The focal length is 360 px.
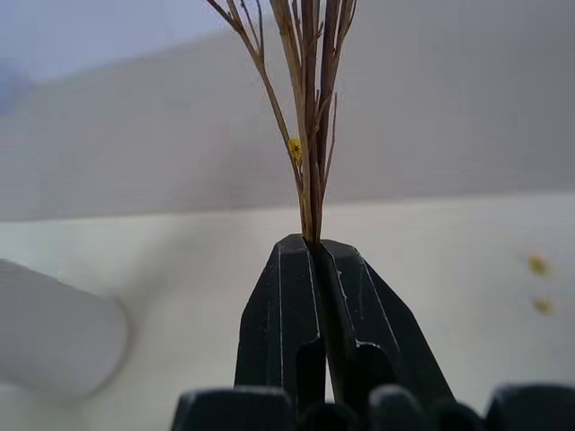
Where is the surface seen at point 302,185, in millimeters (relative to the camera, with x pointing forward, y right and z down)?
(89, 5, -7)

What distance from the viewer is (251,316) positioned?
2.63 inches

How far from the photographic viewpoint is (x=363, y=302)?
67 millimetres

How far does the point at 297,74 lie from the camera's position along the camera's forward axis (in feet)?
0.272

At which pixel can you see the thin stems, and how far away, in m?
(311,134), 0.084 m

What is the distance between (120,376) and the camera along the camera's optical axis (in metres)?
0.289

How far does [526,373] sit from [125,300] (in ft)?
1.058

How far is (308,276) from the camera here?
73mm

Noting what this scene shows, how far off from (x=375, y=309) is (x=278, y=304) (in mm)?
18

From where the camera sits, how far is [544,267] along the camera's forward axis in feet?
0.758

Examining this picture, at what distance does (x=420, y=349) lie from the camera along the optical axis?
62 millimetres

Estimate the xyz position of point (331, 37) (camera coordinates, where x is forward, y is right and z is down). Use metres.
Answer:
(0.077, 0.010, -0.039)

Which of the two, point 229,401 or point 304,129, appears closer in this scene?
point 229,401

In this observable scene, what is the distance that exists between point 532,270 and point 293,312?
0.235 metres

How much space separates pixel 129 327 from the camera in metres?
0.316

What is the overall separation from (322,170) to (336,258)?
0.84 inches
